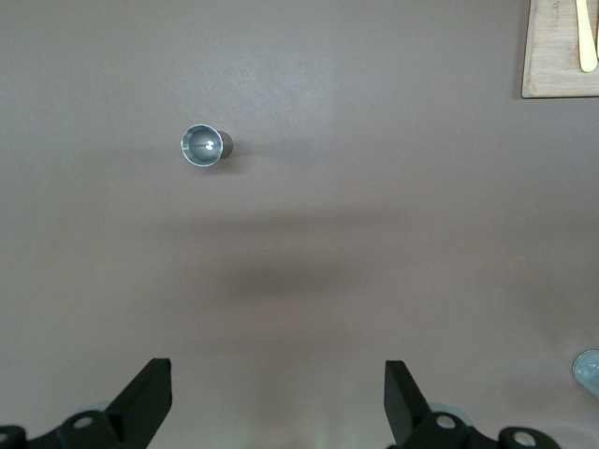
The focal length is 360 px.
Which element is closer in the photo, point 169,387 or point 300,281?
point 169,387

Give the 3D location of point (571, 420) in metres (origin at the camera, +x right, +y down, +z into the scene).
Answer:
(0.508, 0.364, 0.682)

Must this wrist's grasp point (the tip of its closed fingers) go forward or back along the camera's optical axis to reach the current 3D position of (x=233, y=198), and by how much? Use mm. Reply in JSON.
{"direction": "forward", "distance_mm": 382}

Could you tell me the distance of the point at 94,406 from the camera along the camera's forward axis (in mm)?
622

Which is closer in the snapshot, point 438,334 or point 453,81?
point 453,81

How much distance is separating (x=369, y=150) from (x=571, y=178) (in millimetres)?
326

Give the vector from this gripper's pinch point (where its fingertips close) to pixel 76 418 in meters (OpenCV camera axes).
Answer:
(-0.054, -0.008, -0.062)

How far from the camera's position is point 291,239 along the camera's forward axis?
0.567 m

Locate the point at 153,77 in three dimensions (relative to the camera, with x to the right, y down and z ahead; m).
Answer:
(-0.207, -0.209, 0.498)

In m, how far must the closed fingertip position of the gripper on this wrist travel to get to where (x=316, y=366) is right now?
0.495

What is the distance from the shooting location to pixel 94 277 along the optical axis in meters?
0.565

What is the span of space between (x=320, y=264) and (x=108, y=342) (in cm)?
37.4

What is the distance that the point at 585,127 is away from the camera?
545 mm

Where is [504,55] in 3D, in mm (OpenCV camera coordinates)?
(289, -247, 513)

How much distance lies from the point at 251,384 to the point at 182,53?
1.753 feet

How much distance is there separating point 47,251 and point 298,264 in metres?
0.386

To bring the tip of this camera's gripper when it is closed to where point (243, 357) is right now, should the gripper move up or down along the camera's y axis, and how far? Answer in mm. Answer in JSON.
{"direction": "down", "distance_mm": 158}

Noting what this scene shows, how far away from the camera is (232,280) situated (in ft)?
1.897

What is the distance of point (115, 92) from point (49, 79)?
89mm

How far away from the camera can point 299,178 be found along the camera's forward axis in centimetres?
54.3

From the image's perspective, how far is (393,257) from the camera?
58.3 cm

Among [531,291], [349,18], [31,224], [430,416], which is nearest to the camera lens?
[430,416]

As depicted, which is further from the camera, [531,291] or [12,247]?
[531,291]

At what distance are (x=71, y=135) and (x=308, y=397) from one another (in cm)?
56.4

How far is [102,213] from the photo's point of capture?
542mm

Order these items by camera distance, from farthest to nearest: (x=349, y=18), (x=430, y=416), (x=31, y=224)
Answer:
(x=31, y=224)
(x=349, y=18)
(x=430, y=416)

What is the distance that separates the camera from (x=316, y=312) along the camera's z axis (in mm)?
600
